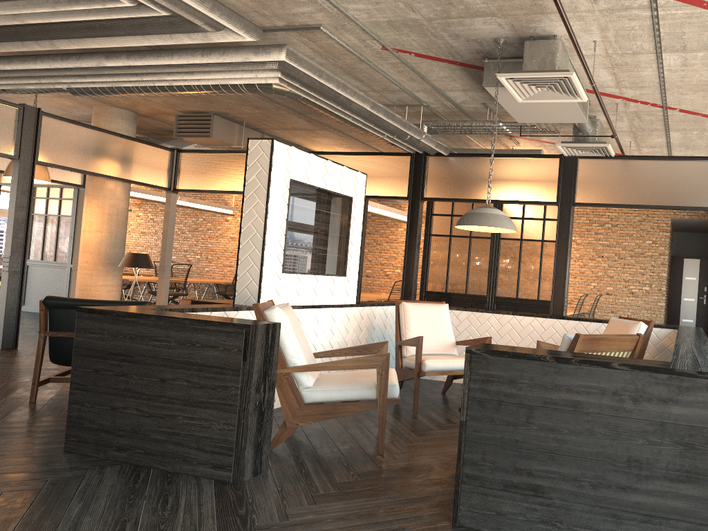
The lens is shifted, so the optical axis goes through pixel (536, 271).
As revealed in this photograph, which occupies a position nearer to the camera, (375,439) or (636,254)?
(375,439)

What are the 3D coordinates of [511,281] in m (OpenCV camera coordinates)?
(-0.36, 0.14, 8.14)

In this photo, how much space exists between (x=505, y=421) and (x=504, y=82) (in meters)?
2.89

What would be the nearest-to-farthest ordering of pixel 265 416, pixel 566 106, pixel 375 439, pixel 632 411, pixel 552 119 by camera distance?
pixel 632 411
pixel 265 416
pixel 375 439
pixel 566 106
pixel 552 119

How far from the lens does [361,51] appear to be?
5117 millimetres

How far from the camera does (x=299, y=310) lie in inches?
190

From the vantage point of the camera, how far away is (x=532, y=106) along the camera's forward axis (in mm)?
5566

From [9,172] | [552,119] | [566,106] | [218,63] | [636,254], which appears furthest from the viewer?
[636,254]

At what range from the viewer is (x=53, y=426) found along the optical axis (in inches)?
147

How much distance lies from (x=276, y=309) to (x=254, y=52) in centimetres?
210

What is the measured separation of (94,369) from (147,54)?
274 centimetres

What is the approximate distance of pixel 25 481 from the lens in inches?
111

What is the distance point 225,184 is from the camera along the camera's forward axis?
8156 mm

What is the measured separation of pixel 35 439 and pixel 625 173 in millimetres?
5638

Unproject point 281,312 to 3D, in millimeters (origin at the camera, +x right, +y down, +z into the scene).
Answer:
(-1598, 257, 3611)

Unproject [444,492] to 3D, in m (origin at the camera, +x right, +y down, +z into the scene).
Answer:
(-0.49, 1.18, 3.06)

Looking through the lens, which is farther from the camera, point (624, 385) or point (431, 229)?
point (431, 229)

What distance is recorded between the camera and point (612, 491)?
2.49 m

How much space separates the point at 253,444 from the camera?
10.1 ft

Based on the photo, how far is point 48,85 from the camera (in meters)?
5.59

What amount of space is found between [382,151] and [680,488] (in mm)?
7964

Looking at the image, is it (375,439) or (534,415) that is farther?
(375,439)

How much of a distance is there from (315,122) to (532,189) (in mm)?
3090
